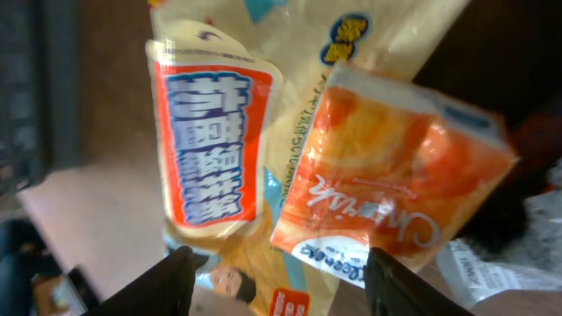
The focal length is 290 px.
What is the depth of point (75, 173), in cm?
37.1
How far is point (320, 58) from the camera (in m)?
0.090
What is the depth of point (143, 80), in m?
0.235
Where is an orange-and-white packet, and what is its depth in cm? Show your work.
Position in the image: (408, 156)
Edge pixels: (303, 151), (469, 217)
Span in pixels = √((469 - 303)² + (217 - 151)²) = 179 px
Actual span ≈ 4.9 cm
Depth = focal length · actual span / span in pixels = 290 · 4.9 / 179 = 7.9 cm
